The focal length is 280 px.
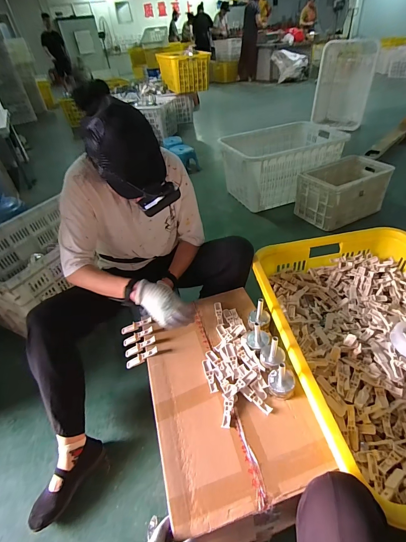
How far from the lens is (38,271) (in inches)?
45.32

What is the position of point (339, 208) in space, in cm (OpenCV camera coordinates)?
(84.5, -38.2, 174.2)

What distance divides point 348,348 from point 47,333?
34.46 inches

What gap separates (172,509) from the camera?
1.670 ft

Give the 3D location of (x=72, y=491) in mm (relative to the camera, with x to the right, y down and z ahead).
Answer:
(-399, 676, 840)

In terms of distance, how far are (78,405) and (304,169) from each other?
1.857 metres

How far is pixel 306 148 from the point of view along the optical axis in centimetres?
191.1

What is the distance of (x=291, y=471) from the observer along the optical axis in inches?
20.71

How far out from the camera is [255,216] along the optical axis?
2118mm

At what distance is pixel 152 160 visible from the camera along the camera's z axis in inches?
27.71

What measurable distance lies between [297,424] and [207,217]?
162.3cm

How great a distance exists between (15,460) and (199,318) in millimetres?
850

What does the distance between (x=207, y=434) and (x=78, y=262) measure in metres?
0.595

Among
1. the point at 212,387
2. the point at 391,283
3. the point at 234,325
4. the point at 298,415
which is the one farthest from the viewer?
the point at 391,283

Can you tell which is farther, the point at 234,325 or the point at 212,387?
the point at 234,325

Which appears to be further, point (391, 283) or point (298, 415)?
point (391, 283)

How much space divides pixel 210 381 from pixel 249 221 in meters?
1.577

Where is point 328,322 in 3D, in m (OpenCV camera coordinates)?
(0.410, 0.167, 0.887)

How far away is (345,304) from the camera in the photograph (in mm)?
942

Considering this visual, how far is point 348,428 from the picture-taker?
636mm

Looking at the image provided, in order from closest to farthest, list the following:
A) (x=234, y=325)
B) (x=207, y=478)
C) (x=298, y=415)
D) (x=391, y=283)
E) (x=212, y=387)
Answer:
(x=207, y=478) < (x=298, y=415) < (x=212, y=387) < (x=234, y=325) < (x=391, y=283)

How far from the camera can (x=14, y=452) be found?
3.320 ft

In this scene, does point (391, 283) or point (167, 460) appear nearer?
point (167, 460)
